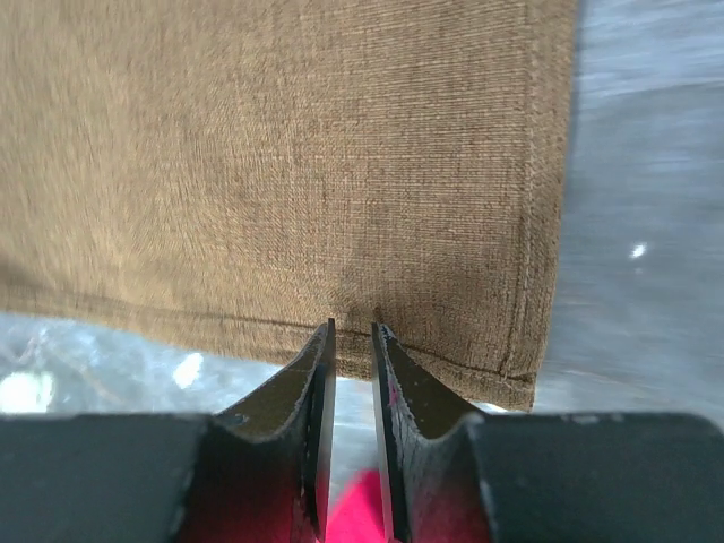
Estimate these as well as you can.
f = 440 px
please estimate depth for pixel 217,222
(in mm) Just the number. 174
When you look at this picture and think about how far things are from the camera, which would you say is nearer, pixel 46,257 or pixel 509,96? pixel 509,96
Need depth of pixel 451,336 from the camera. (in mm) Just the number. 142
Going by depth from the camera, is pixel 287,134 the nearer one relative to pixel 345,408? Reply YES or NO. YES
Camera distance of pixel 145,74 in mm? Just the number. 170
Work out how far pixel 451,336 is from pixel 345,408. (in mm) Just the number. 56
